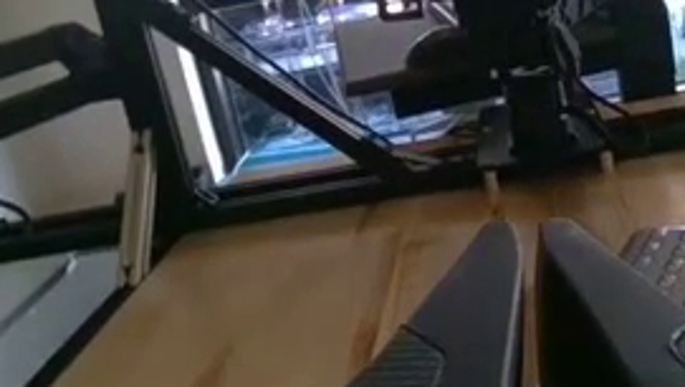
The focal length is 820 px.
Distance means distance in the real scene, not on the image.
Prompt: Now find how far the spot at pixel (26,84) is from the spot at pixel (266,16). Tell me briefly.
Response: Approximately 269.4 centimetres.

Prompt: distance camera the spot at pixel (360,269)
Tell me briefly.
Response: About 67.5 centimetres from the camera.

Prompt: Report the depth difference of the spot at pixel (115,56) with respect to the spot at pixel (294,294). Tell me briefly.
Response: About 15.5 centimetres.

Prompt: Which one's further back, the spot at pixel (266,16) or the spot at pixel (26,84)? Tell me briefly.
Response: The spot at pixel (266,16) is more distant.

Prompt: How far is the spot at pixel (294,294) located from the spot at pixel (115,56)? Tell me briefly.
Response: Close to 31.9 centimetres.

